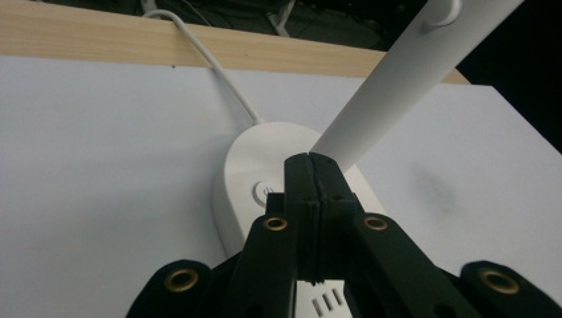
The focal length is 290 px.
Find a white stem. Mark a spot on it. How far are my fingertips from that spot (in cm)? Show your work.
Where the fingertips would meet: at (305, 178), depth ≈ 11.4 cm
White stem: at (390, 85), depth ≈ 10.7 cm
Forward = object depth - fingertip depth = 10.7 - 11.4 = -0.7 cm
Right of the fingertips ≈ 3.1 cm
Down from the fingertips ≈ -3.5 cm
Straight-line distance = sqrt(forward^2 + right^2 + down^2) = sqrt((-0.7)^2 + 3.1^2 + (-3.5)^2) = 4.7 cm
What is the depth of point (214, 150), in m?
0.20
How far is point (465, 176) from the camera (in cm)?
31.3
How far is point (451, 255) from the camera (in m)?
0.23
